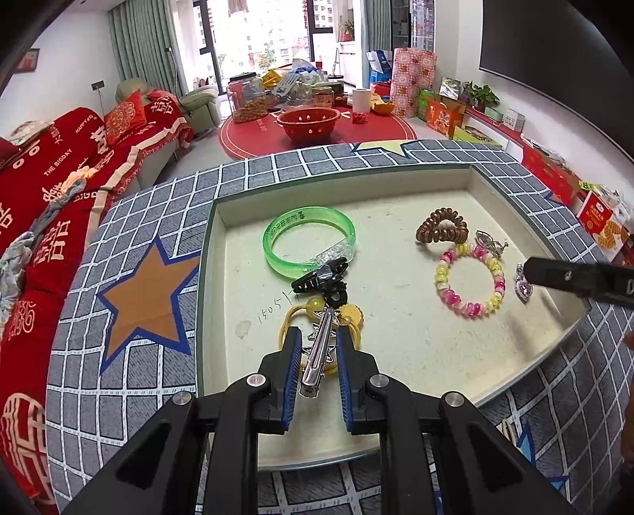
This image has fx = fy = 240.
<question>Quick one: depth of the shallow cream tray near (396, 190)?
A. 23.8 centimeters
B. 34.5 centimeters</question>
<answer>A.</answer>
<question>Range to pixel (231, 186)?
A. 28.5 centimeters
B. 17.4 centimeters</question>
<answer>A.</answer>
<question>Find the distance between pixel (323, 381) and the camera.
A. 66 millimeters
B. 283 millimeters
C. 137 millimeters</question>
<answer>C.</answer>
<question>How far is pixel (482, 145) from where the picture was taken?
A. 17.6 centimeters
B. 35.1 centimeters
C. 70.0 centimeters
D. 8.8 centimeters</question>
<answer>B.</answer>
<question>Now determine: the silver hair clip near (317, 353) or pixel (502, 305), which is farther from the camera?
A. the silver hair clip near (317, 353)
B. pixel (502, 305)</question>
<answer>B.</answer>
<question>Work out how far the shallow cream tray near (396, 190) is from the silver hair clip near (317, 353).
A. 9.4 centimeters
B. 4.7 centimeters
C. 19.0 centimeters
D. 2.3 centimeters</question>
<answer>C.</answer>
